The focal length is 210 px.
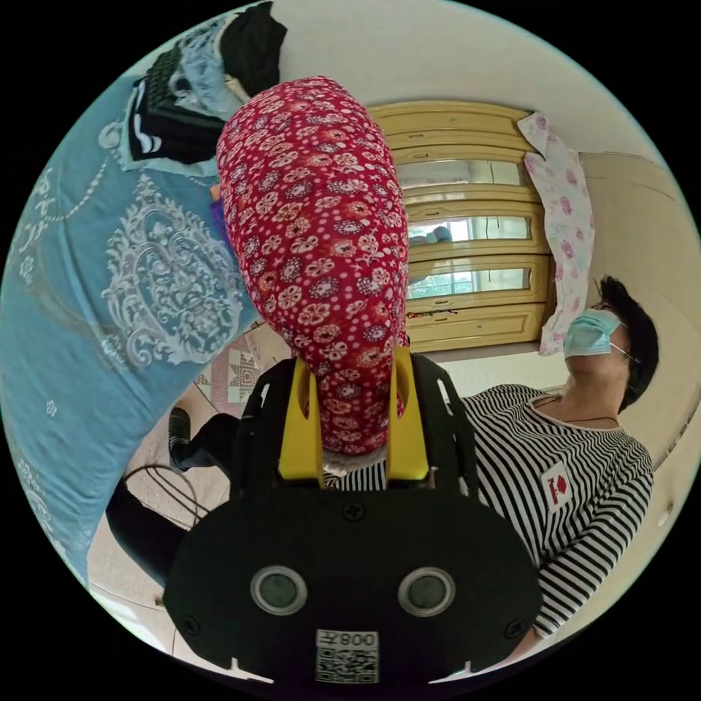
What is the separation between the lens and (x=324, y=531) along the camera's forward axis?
4.2 centimetres

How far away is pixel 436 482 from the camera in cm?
5.8

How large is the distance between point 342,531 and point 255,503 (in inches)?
1.03

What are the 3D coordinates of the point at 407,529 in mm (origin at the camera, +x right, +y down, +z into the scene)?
(14, 46, 42)

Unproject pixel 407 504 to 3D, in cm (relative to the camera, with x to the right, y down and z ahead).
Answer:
(1.5, 4.1, 4.8)

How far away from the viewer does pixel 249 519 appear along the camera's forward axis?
0.04m

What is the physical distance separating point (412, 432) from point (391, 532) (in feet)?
0.13

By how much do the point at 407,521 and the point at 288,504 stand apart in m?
0.03

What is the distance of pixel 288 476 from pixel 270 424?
24 millimetres

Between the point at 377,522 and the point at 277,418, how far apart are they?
56 millimetres

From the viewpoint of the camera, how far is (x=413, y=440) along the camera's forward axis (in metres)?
0.07

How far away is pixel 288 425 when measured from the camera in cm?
7.8

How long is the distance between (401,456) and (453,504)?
0.03 m

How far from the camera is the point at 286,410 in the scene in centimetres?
8.4

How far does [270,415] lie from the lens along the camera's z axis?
0.08 meters

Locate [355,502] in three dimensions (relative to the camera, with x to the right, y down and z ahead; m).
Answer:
(0.000, 0.041, 0.049)

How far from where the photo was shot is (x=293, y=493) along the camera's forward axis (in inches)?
2.00

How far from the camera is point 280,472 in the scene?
0.06 meters
